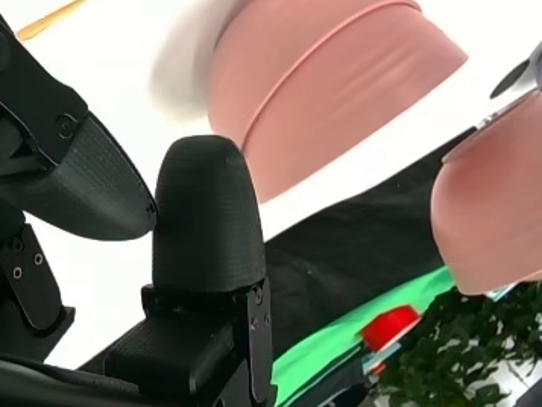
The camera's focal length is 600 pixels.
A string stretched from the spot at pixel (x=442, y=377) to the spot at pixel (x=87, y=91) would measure 4145 mm.
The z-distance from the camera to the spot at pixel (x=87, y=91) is 265 mm.
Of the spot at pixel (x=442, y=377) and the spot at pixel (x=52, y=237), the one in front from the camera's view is the spot at pixel (x=52, y=237).
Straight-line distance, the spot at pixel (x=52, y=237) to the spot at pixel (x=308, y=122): 164 mm.
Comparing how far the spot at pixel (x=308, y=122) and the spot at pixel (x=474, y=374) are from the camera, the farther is the spot at pixel (x=474, y=374).
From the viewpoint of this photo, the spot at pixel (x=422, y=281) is 1006 mm away.
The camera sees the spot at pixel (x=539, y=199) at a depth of 290 mm.
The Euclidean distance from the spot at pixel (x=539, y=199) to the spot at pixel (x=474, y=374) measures 4119 mm.
